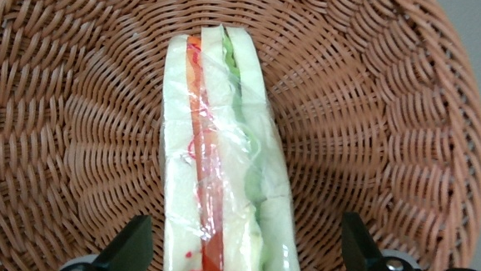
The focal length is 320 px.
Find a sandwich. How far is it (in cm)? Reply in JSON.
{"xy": [223, 178], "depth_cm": 12.1}
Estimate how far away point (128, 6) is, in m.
0.215
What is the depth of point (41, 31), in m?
0.197
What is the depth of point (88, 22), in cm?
21.1
